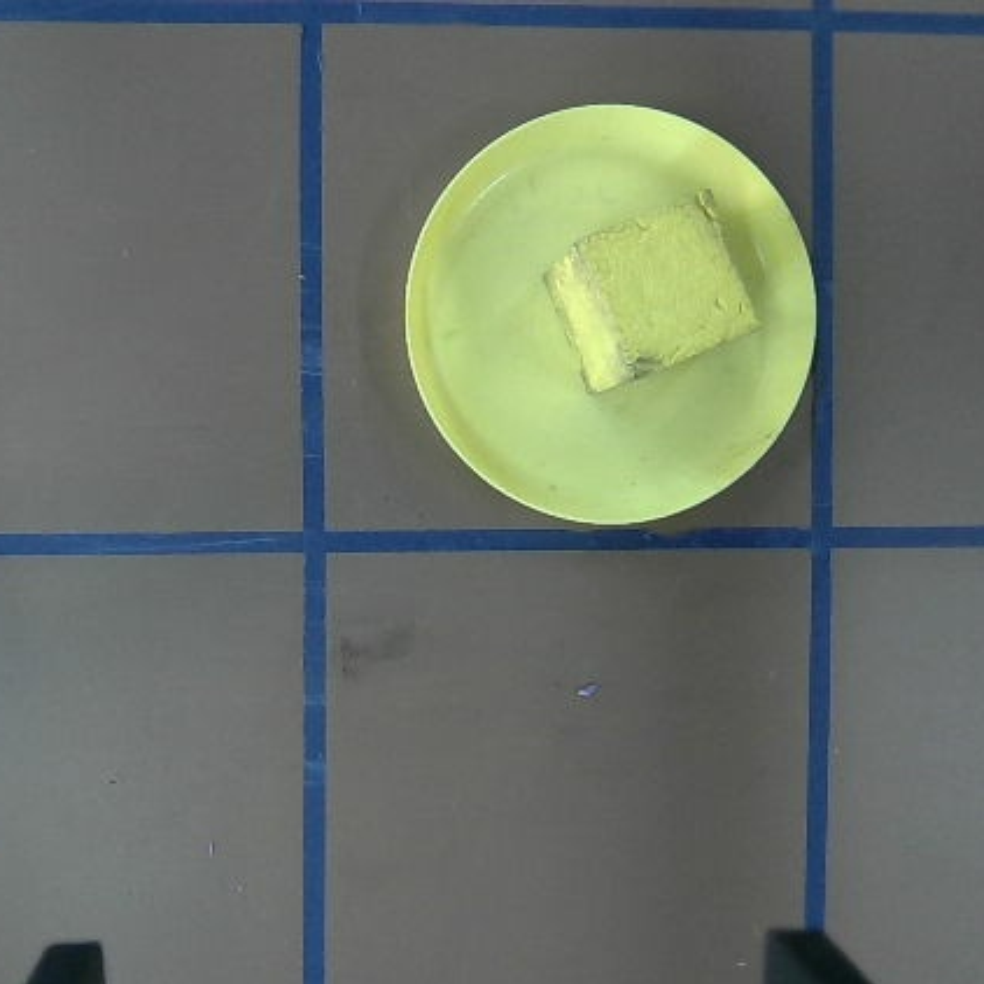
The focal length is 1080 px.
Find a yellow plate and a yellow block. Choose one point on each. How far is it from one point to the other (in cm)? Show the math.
Yellow plate: pixel (481, 350), depth: about 48.8 cm
Yellow block: pixel (656, 290), depth: about 43.0 cm
Difference across the image: about 6.4 cm
Depth difference = 48.8 - 43.0 = 5.8 cm
Distance = sqrt(difference across the image^2 + depth difference^2) = sqrt(6.4^2 + 5.8^2) = 8.6 cm
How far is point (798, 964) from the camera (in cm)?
13.4
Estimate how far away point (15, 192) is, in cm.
47.8
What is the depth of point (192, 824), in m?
0.495
